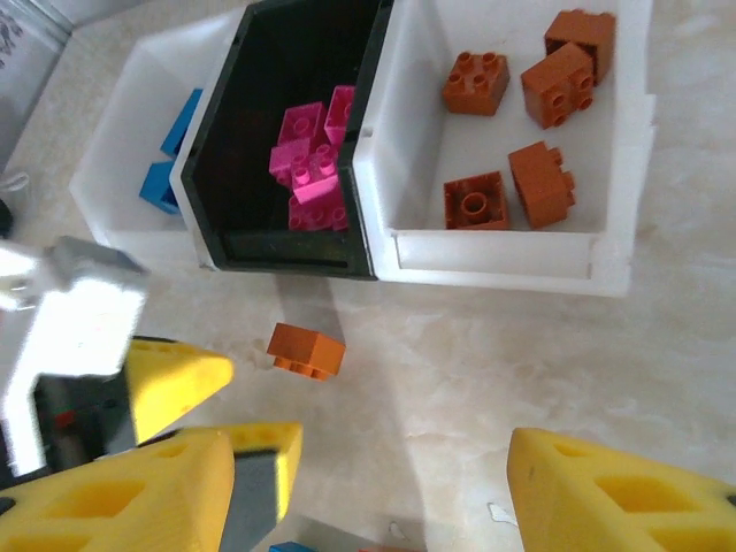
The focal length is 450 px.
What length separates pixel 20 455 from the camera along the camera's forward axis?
0.148 m

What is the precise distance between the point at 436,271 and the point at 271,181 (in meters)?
0.162

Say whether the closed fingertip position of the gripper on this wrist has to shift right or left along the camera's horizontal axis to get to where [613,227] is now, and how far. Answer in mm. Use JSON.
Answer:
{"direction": "right", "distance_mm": 98}

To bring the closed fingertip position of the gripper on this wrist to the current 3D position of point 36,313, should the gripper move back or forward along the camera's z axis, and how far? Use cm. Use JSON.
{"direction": "forward", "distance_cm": 4.7}

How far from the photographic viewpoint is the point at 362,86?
234 mm

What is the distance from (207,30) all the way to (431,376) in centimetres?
29.6

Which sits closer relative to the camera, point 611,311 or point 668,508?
point 668,508

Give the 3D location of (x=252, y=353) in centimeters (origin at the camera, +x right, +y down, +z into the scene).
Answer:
(-7.8, 4.9, 30.3)

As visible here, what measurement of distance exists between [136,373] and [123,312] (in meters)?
0.064

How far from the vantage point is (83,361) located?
0.154 metres

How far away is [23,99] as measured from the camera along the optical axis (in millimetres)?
658

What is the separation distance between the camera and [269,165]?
1.075ft

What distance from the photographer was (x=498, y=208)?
0.242m

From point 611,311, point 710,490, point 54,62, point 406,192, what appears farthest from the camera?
point 54,62

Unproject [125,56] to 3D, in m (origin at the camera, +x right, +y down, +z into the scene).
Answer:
(-0.299, -0.277, 0.553)

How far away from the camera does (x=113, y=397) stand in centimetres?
18.6

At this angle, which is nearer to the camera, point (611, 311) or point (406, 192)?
point (611, 311)

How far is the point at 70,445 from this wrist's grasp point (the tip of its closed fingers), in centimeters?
13.2

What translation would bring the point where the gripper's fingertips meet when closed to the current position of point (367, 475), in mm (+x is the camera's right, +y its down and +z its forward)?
(-1, 68, 147)

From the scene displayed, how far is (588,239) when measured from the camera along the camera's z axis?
19.1 cm

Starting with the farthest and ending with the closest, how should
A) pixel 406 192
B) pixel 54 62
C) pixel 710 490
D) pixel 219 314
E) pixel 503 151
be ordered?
pixel 54 62 → pixel 219 314 → pixel 503 151 → pixel 406 192 → pixel 710 490

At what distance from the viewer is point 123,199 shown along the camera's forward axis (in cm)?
35.9

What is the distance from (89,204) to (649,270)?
0.369m

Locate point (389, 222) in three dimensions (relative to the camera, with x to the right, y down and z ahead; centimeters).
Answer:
(1.1, -3.0, 23.1)

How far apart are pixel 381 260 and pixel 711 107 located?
0.189 meters

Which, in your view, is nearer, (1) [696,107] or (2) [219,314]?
(1) [696,107]

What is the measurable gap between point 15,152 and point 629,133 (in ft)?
2.350
